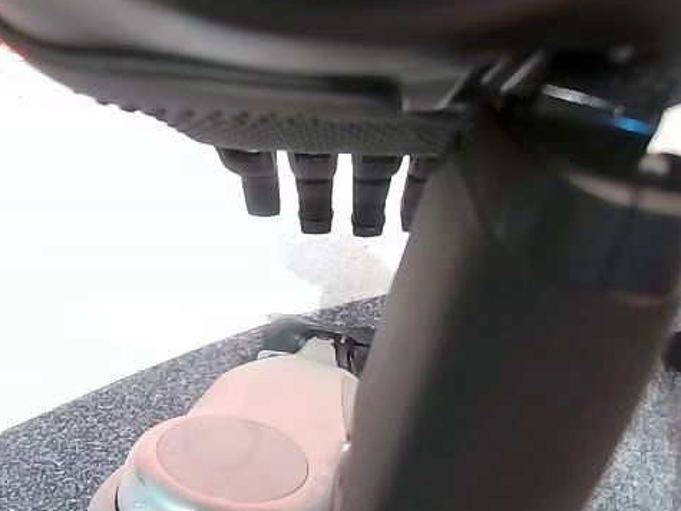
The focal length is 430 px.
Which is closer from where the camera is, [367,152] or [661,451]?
[367,152]

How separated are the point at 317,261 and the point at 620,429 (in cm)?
46.0

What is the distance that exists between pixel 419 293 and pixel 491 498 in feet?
0.102

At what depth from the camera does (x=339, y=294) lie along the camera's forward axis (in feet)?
1.677

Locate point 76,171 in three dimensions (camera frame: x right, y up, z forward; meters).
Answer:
(-0.309, 0.098, 0.513)

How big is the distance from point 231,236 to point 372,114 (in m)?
0.469

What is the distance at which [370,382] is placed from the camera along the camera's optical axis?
7.5cm

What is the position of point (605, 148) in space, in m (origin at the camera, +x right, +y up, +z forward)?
(0.032, 0.013, 0.054)

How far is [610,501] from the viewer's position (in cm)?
49.2

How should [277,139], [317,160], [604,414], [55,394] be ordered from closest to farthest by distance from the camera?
[604,414] < [277,139] < [317,160] < [55,394]

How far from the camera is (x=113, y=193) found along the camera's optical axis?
1.681ft

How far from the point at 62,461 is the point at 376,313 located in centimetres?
37.1

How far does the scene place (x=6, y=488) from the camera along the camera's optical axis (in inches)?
17.62

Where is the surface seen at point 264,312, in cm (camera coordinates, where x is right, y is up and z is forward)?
(-8.8, -6.6, 50.4)

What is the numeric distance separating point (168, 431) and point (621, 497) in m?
0.544

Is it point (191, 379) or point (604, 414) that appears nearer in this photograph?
point (604, 414)

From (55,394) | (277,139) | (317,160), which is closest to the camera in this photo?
(277,139)

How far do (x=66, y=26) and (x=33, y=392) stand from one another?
0.540m

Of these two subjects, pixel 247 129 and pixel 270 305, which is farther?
pixel 270 305

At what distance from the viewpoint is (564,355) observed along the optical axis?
5.4cm

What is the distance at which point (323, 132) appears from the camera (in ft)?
0.240

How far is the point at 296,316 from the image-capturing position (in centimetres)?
50.5

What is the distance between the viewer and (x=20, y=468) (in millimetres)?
452
